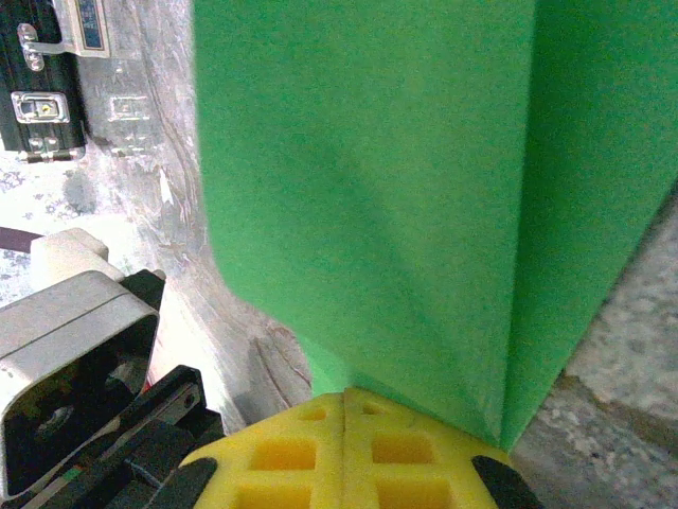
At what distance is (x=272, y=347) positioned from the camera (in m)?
0.14

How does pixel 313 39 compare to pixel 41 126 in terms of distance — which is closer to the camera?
pixel 313 39

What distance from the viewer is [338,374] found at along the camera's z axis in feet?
0.32

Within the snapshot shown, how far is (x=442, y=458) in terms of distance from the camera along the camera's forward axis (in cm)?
6.4

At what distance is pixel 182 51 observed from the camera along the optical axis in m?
0.15

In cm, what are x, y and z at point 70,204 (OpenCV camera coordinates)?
(-43.3, -8.1, 65.7)

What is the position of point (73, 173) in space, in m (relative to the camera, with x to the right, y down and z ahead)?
(-0.424, -0.130, 0.651)

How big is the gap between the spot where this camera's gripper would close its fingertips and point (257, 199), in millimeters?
56

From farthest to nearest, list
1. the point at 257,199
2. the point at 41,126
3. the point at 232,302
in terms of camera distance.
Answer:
1. the point at 41,126
2. the point at 232,302
3. the point at 257,199

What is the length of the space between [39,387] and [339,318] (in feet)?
0.21

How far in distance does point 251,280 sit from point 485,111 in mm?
86

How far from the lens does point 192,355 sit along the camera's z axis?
0.24 m

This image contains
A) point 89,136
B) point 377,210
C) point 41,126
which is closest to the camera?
point 377,210

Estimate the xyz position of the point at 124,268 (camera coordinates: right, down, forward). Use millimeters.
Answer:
(-221, 14, 421)

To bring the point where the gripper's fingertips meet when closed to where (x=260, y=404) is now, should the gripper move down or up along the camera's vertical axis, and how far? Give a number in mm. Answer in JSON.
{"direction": "down", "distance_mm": 22}

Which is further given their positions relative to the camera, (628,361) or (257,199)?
(257,199)

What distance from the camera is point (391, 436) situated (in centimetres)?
7.1

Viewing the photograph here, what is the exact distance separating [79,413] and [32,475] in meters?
0.02

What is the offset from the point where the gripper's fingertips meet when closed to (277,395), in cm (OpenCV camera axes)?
(-2.3, 1.3, 4.9)

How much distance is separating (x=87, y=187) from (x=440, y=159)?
2.062 ft

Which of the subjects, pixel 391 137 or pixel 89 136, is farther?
pixel 89 136

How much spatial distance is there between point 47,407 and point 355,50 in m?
0.10

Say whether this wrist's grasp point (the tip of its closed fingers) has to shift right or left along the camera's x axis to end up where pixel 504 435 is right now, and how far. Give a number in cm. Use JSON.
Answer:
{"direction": "right", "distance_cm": 2.5}

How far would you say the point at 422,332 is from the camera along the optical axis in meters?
0.07

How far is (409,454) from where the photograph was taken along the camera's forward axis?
72 mm

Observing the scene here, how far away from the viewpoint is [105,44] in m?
0.25

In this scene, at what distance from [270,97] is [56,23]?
0.39 m
